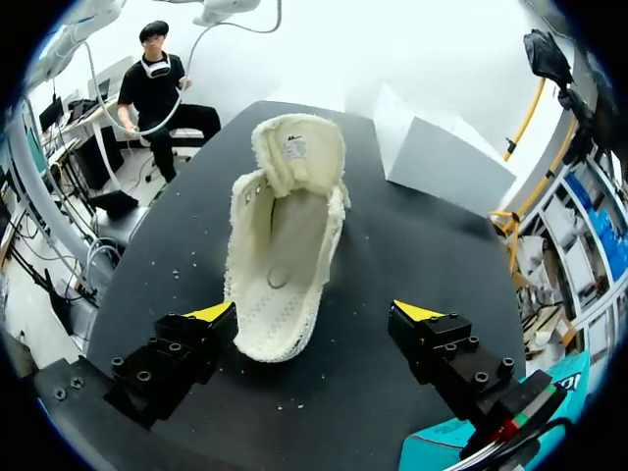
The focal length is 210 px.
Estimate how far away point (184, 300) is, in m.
0.180
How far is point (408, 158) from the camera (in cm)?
33.1
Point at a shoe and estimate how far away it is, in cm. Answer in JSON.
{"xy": [271, 289], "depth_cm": 19.9}
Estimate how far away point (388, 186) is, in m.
0.361
